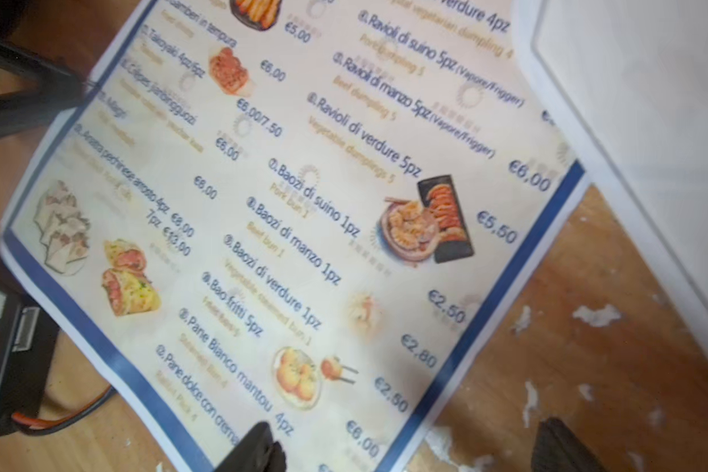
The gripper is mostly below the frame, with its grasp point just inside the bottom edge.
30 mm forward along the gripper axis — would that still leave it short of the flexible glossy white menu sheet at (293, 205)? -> Yep
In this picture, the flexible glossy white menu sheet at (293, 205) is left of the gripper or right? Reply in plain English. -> With respect to the fingers, the flexible glossy white menu sheet at (293, 205) is located on the left.
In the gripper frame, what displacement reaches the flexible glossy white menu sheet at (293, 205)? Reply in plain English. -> In gripper coordinates, the offset from the fingertips to the flexible glossy white menu sheet at (293, 205) is 46 mm to the left, 27 mm up and 73 mm forward.
